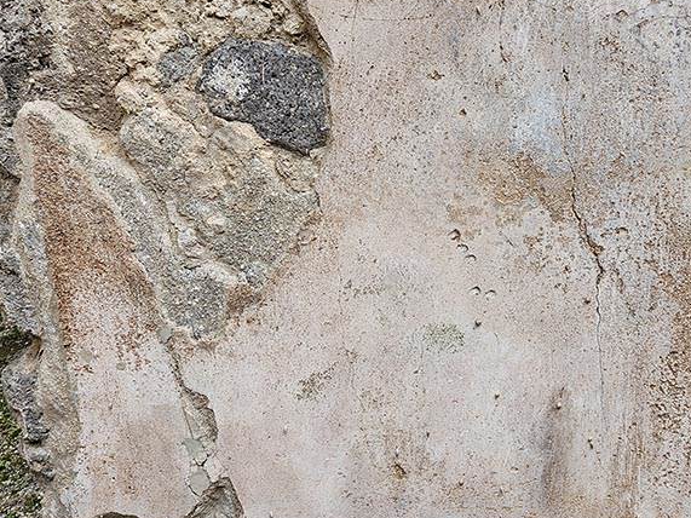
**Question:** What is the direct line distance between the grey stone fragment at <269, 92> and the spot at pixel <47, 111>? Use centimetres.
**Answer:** 28 cm

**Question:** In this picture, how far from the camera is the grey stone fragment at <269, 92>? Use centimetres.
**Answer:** 123 cm

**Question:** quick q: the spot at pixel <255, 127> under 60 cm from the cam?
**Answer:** no

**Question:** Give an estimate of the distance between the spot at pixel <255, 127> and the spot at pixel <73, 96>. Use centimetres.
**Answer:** 24 cm

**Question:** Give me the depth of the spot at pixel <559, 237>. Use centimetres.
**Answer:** 125 cm

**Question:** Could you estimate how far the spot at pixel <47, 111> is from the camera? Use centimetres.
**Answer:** 125 cm

